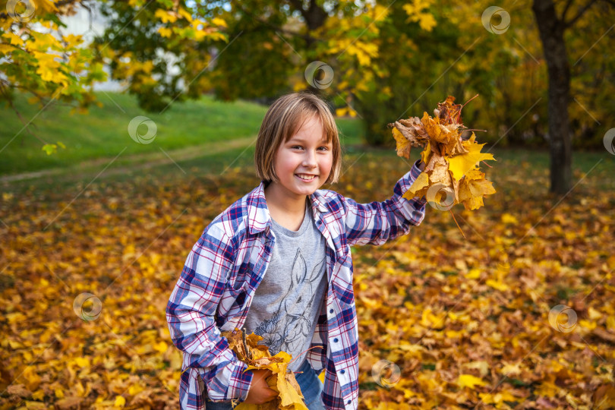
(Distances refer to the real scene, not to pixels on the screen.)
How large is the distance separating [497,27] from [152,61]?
5089 mm

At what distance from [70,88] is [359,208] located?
2124 mm

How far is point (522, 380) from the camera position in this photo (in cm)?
277

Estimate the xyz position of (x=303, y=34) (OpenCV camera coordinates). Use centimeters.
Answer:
(-6, -235, 682)

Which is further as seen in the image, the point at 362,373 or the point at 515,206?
the point at 515,206

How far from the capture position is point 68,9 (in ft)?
12.8

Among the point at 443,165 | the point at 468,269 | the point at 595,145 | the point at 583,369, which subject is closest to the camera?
the point at 443,165

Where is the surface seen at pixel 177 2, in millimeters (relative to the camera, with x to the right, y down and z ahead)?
(-932, -1448, 3537)

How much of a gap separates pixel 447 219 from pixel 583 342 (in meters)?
3.08

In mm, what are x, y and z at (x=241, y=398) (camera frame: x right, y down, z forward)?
(-195, 576, 1468)

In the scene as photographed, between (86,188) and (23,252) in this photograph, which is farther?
(86,188)

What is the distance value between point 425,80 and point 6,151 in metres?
10.5

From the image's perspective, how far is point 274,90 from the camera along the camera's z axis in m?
8.09

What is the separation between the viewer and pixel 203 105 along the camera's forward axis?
25.5 meters

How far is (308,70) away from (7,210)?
5.42 m

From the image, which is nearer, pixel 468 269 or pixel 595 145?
pixel 468 269

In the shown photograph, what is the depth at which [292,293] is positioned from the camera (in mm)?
1695

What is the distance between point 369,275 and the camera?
174 inches

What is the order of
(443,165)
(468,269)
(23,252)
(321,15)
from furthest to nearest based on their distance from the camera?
(321,15), (23,252), (468,269), (443,165)

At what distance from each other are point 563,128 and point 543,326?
3.73 meters

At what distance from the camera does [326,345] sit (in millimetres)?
1869

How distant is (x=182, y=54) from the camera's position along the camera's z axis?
25.2 ft

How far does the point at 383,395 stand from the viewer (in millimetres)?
2646
